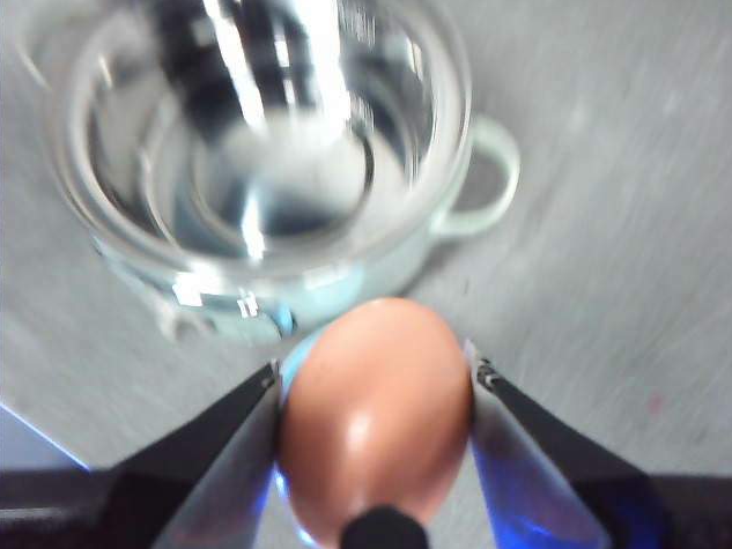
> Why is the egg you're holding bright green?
It isn't green; it's brown.
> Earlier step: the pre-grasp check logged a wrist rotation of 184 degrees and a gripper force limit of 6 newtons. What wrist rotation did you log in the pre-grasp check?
184 degrees
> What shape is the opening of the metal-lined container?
The opening is round.
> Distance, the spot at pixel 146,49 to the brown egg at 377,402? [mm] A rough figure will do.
About 314 mm.
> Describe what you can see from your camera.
A brown egg is between your gripper's fingers, next to a shiny metal-lined container with a pale handle on a grey surface.
